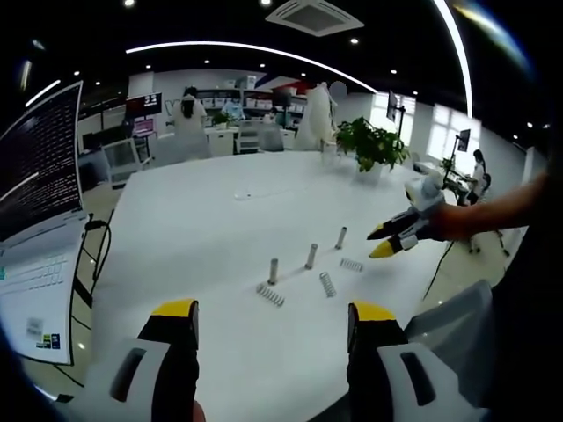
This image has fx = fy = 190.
Need the closer of point x=322, y=376 and point x=164, y=168 to the camera.
point x=322, y=376
How far would I have to move to get from point x=164, y=168 to point x=290, y=303 in a straight line? Round it. Don't use digits.
ninety-nine centimetres
If I'm looking through this camera, how far away is point x=168, y=312? Round it. Don't use digits.
seven centimetres
Guess how far point x=323, y=373 is from the lens. Round it. Don't use digits.
nineteen centimetres
